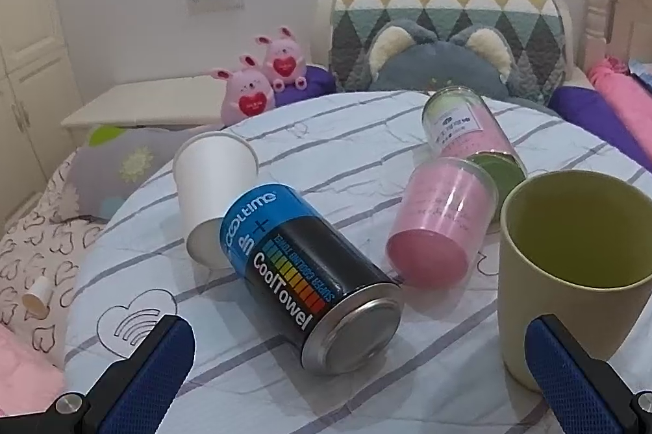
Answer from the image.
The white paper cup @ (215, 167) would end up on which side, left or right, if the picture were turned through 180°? right
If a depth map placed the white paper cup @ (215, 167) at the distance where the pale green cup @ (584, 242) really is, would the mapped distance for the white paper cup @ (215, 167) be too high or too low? too low
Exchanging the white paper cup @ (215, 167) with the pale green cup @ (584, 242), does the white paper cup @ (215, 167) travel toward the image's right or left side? right
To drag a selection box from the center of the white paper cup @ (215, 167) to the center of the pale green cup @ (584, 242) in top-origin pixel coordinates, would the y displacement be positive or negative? positive
